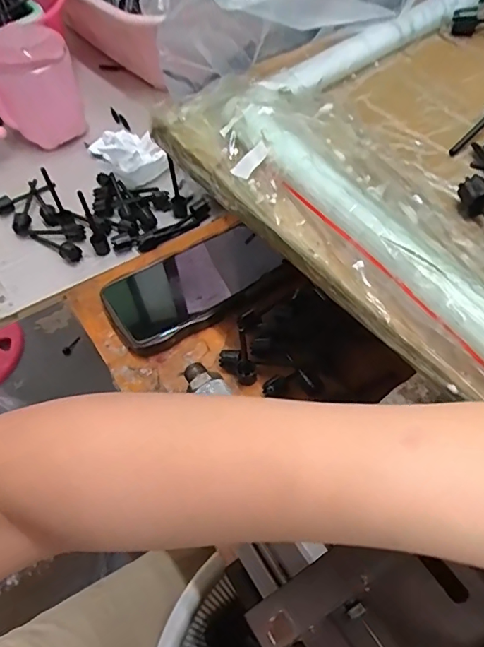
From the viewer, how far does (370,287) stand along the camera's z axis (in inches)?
9.16

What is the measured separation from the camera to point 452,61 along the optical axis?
35.4 centimetres

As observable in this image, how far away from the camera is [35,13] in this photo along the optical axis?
580mm

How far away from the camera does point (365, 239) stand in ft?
0.795

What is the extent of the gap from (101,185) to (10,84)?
0.404ft

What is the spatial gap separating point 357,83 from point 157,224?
22.0cm

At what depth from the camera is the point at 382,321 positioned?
224mm

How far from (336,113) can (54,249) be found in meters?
0.280

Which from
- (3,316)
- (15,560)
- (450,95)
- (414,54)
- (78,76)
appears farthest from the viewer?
(78,76)

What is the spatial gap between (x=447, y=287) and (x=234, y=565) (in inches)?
7.58

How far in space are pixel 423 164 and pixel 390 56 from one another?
0.116 metres

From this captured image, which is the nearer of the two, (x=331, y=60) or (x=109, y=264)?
(x=331, y=60)

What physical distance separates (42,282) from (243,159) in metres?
0.236

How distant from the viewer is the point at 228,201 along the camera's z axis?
0.983 ft

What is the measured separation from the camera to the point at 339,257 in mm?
247

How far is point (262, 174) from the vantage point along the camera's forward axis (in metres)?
0.286

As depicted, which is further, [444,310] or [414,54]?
[414,54]

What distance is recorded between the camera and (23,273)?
0.455 m

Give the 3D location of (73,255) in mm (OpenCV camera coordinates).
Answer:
(-151, -59, 454)

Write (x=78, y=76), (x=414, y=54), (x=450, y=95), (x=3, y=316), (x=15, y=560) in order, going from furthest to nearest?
1. (x=78, y=76)
2. (x=3, y=316)
3. (x=414, y=54)
4. (x=450, y=95)
5. (x=15, y=560)

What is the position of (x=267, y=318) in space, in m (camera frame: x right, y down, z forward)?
(0.021, -0.003, 0.389)

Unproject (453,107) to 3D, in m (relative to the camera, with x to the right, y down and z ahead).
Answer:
(0.135, -0.135, 0.320)

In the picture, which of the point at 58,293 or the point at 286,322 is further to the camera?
the point at 58,293
